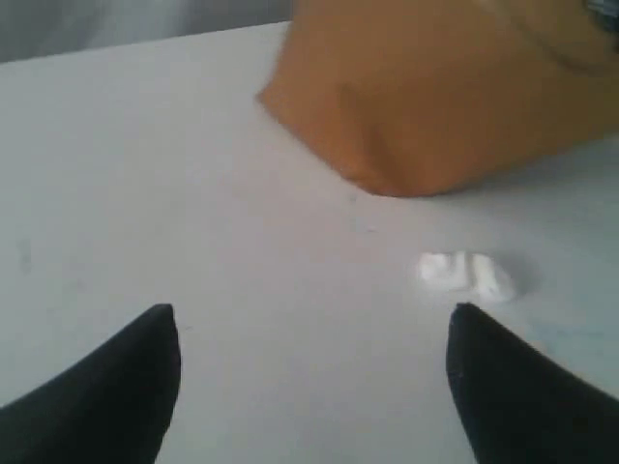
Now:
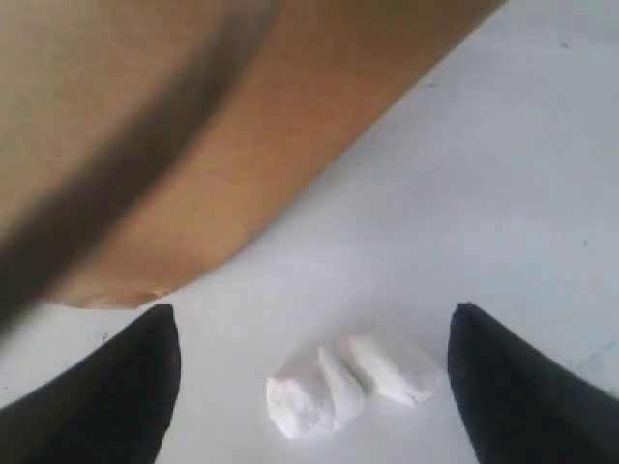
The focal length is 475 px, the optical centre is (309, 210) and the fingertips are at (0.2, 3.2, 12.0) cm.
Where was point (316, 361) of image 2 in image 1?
[454, 256]
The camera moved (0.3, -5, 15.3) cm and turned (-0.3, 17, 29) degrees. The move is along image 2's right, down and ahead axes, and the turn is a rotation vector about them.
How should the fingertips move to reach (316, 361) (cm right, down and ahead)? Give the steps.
Same point in image 1: (454, 256)
Lens distortion: small
Corrected for the turn = (454, 256) rotated by (0.3, -17, -29) degrees = (318, 213)
Shift in y = 213 - 361 = -148 px
Pixels from centre = 213 - 210 = 3 px
Depth = (focal length * move down - pixels from centre * move ahead) / shift = (475 * (-5) - 3 * 15.3) / (-148) = (-2375 - 45.9) / (-148) = -2420.9 / (-148) = 16.4 cm
Right of the camera = (x - centre x) * depth / focal length = (316 - 309) * 16.4 / 475 = 0.2 cm
Down from the camera = (y - centre y) * depth / focal length = (361 - 210) * 16.4 / 475 = 5.2 cm
From the fingertips = (right, down, depth) - fingertips = (0.2, 5.2, 16.4) - (0.2, 3.2, 12.0) = (0.0, 2.0, 4.4) cm
Between the fingers? no
